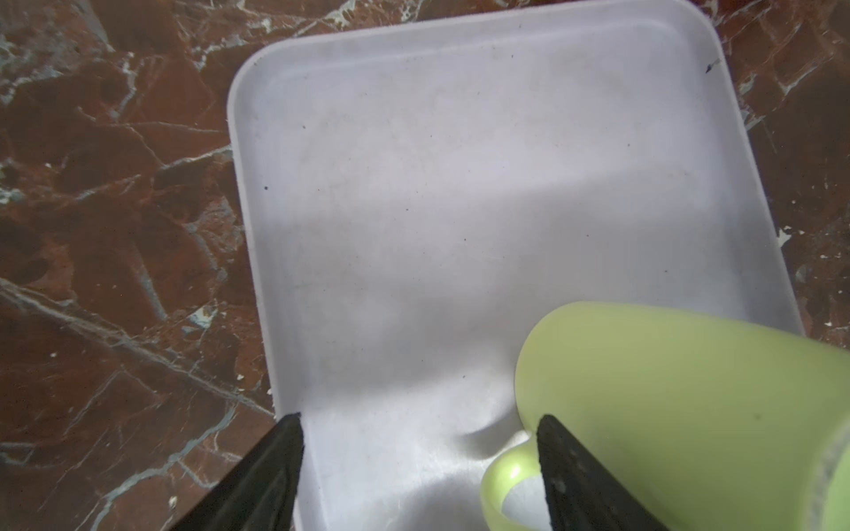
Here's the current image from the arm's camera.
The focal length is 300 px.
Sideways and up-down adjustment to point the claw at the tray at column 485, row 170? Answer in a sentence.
I'd say 3.6 cm to the right and 5.7 cm up.
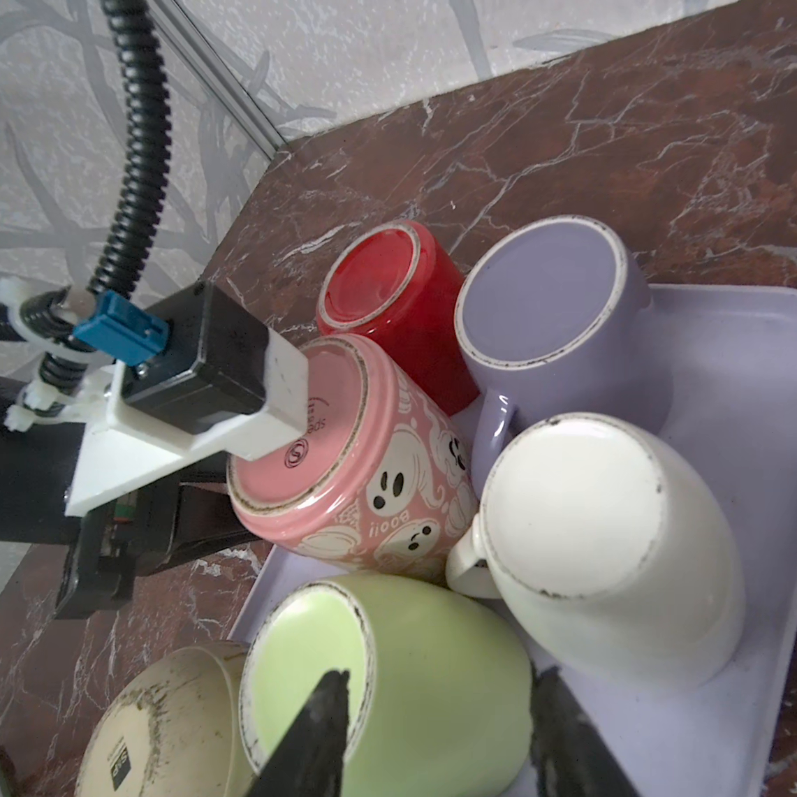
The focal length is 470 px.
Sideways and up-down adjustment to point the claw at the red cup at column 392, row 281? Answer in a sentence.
I'd say 1.9 cm to the left and 3.7 cm up.
